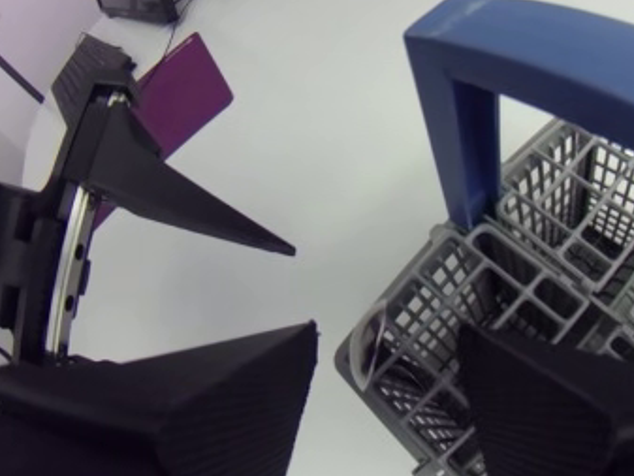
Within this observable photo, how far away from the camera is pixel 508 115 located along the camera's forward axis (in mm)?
290

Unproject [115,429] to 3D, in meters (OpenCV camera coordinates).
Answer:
(-0.026, 0.024, 0.045)

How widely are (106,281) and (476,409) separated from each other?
424mm

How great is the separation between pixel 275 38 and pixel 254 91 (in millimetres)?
90

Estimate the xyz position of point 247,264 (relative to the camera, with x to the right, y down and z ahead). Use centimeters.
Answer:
(-5.6, 2.1, 34.3)

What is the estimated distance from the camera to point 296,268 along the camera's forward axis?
0.318m

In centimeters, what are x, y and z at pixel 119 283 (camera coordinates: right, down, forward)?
(-20.9, 4.8, 41.4)

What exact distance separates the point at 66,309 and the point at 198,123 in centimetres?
35.9

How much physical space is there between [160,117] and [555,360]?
21.32 inches

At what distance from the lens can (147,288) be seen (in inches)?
15.30

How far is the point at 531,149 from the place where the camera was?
14.0 cm

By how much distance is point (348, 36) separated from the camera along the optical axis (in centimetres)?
41.8

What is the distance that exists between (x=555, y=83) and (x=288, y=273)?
0.922 ft

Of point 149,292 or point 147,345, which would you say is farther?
point 149,292

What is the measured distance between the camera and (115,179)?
0.437 ft

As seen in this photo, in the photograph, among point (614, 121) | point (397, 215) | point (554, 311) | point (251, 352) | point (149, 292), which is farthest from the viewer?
point (149, 292)

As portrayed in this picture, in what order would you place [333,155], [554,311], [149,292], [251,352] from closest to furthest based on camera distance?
1. [251,352]
2. [554,311]
3. [333,155]
4. [149,292]

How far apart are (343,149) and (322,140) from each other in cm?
2.6

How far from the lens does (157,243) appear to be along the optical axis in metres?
0.409

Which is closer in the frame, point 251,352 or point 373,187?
point 251,352

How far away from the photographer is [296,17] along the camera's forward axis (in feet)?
1.595

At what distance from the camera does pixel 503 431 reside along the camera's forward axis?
0.285 feet

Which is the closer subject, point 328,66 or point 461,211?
point 461,211
